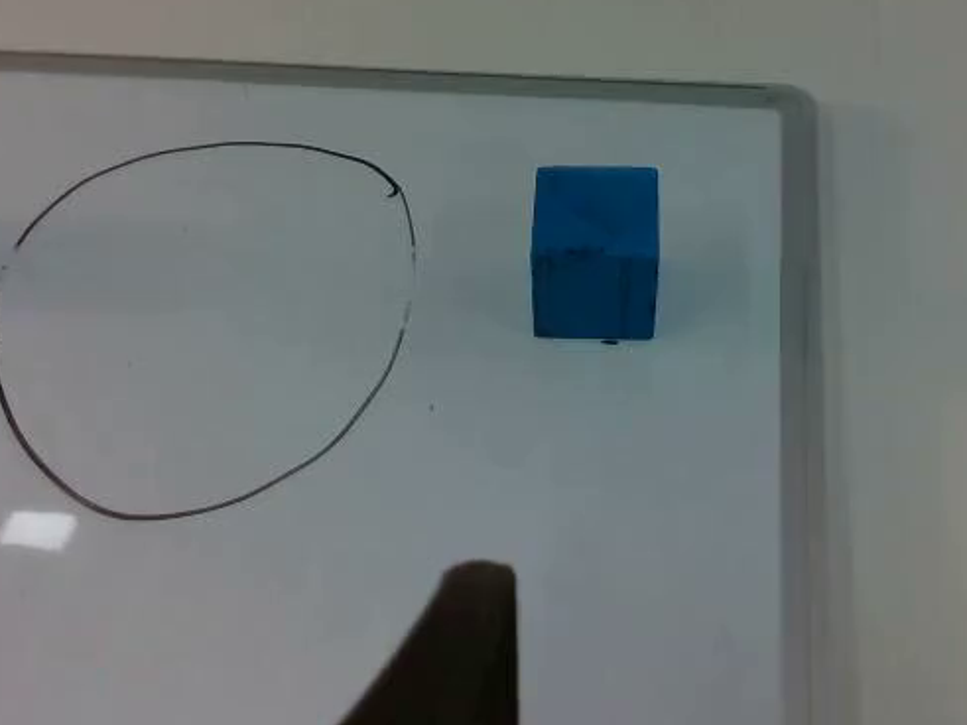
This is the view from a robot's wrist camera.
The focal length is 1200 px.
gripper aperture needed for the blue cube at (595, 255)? roughly 0.049 meters
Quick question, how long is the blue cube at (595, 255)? around 0.070 meters
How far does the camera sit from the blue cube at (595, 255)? Looks like 0.454 meters.
